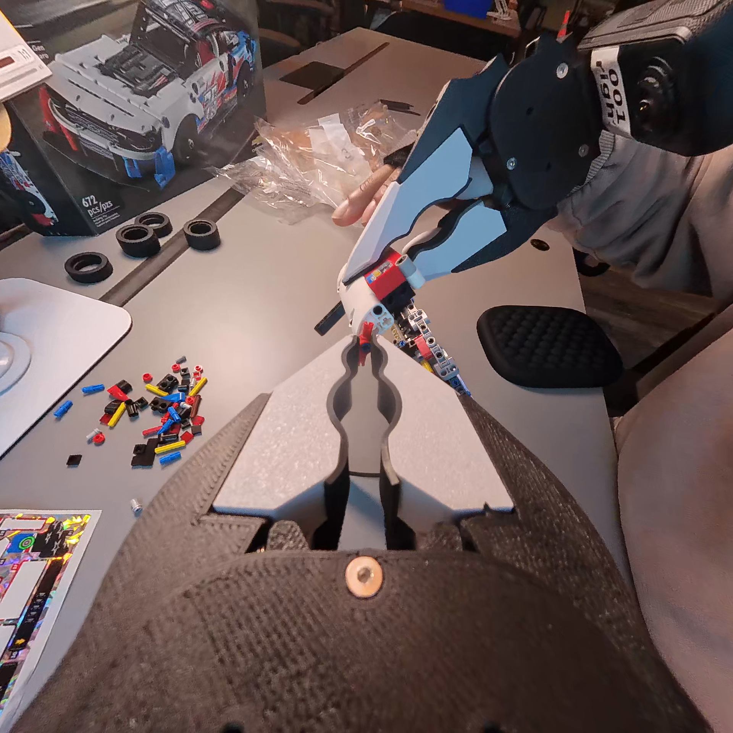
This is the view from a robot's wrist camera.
Pixel column 429, row 175 is how far from the camera (cm)?
I'd estimate 16.8 centimeters.
Which has the larger depth value, pixel column 699, row 83 or pixel column 370, row 318?
It's pixel column 370, row 318.
I want to know how far the set box at column 131, row 99 is from the camera. (in cm)
Estimated at 37.7 centimeters.
For the log: distance between the set box at column 131, row 99 and pixel column 699, row 83 (cm)?
approx 53.8 centimeters
Measure how far the sub-assembly at column 375, row 301 and pixel column 732, row 147 are from each other. (in cm)
Just about 34.0 centimeters.
